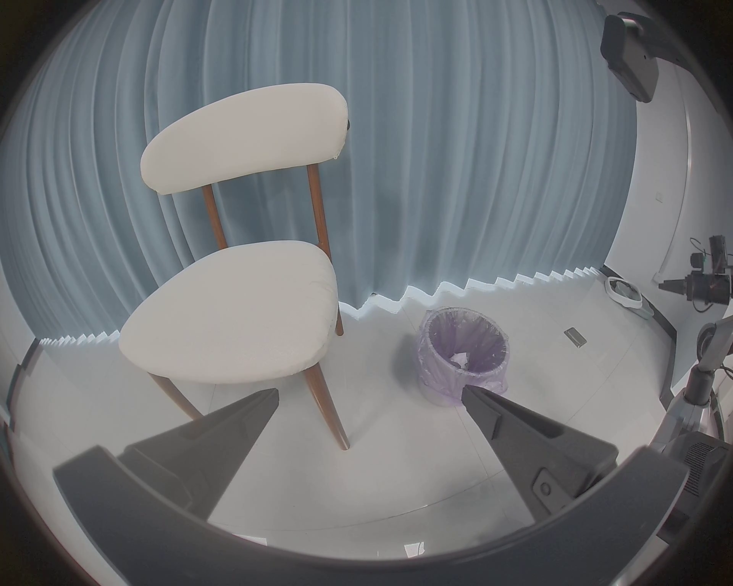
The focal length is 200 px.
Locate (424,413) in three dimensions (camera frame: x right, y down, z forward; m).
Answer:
(0.174, 0.365, 0.533)

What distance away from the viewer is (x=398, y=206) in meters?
0.657

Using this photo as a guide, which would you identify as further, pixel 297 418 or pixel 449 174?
pixel 449 174

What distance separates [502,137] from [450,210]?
381 millimetres

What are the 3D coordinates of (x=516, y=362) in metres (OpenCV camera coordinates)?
(0.593, 0.274, 0.646)

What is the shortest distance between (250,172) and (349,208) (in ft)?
1.087

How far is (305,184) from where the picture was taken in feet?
1.927

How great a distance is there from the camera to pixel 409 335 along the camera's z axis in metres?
0.796

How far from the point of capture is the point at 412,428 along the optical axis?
49.8 centimetres

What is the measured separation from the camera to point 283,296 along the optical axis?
0.276 meters

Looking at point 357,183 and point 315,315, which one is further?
point 357,183

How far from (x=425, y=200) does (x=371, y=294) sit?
0.494 metres

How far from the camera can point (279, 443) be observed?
45.7 centimetres

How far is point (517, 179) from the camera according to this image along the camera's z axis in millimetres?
679

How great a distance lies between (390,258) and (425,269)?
0.204 meters

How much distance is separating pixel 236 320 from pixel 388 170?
637mm

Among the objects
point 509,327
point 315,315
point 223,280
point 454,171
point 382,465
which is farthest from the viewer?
point 509,327

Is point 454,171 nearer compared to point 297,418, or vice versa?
point 297,418

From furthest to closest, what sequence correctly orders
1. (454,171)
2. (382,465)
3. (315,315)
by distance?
(454,171) → (382,465) → (315,315)

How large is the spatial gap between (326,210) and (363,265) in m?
0.263

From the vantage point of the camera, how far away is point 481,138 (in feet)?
1.930

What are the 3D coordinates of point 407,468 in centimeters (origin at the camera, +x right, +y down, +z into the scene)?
(10.4, 46.0, 40.8)

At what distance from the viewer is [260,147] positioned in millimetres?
328
